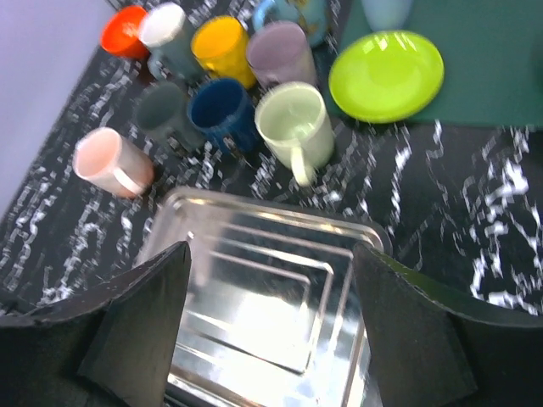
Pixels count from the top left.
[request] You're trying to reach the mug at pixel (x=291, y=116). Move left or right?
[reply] right
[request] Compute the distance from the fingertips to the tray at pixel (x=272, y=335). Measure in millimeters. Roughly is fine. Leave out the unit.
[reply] 289
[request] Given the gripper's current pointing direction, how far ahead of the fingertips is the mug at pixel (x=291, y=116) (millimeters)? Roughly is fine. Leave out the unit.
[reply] 299
